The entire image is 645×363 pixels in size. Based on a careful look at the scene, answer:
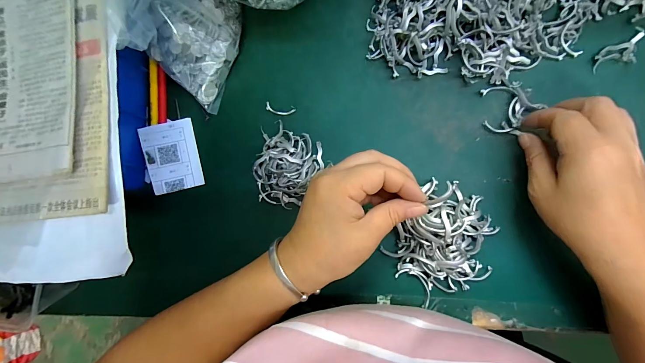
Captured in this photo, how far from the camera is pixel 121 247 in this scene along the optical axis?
9.55 inches

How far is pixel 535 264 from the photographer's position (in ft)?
0.898

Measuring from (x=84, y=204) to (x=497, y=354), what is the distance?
315 mm

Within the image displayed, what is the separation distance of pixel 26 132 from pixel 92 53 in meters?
0.081

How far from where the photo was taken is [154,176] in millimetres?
312

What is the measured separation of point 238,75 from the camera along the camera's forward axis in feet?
1.050

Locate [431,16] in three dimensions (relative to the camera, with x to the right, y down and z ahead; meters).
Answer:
(0.104, -0.157, 0.278)

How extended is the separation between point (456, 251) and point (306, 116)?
19.6cm

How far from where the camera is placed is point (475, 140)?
0.290 meters

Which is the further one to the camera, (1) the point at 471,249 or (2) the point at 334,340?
(1) the point at 471,249

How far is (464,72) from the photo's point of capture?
0.289 m

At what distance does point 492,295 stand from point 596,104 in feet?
0.591

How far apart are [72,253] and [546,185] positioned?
39.0cm

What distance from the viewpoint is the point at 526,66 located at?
0.287 m

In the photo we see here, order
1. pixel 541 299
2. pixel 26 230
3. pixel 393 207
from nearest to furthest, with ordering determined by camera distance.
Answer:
pixel 393 207 → pixel 26 230 → pixel 541 299

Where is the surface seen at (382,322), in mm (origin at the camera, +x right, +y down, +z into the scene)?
(42, 99, 205)

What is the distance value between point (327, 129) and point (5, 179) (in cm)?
27.5

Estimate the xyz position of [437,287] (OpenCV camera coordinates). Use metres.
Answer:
(0.109, 0.100, 0.276)

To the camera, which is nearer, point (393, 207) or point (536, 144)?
point (393, 207)

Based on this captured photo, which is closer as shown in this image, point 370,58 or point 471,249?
point 471,249

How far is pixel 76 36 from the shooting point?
0.235 metres

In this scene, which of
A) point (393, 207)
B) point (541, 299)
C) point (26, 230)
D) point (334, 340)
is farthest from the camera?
point (541, 299)

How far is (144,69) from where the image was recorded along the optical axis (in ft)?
1.053
